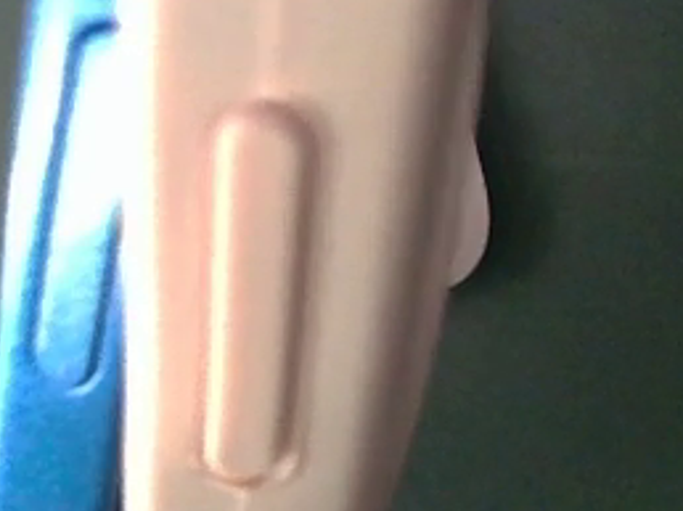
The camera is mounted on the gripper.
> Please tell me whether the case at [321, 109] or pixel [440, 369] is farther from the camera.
pixel [440, 369]
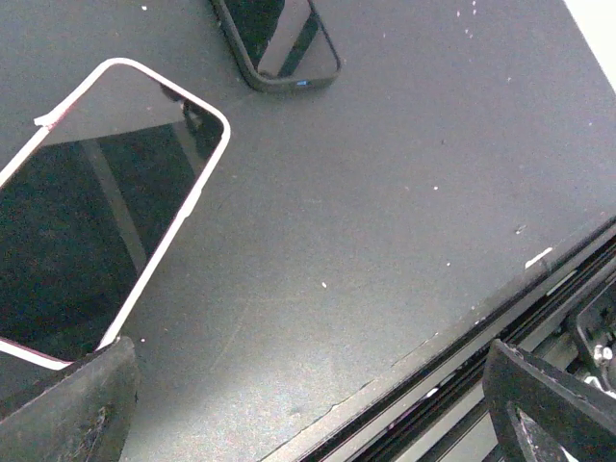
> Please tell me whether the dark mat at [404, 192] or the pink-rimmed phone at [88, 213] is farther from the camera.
the dark mat
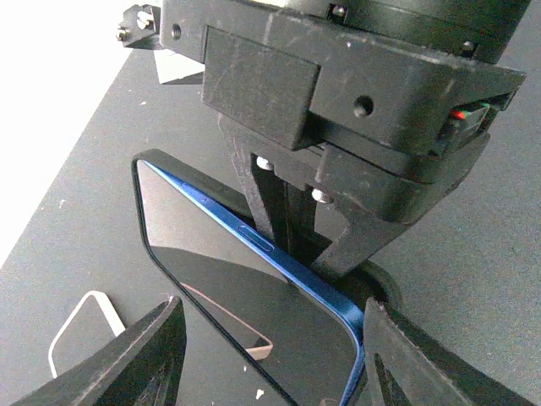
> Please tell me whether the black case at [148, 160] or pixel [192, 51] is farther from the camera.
the black case at [148, 160]
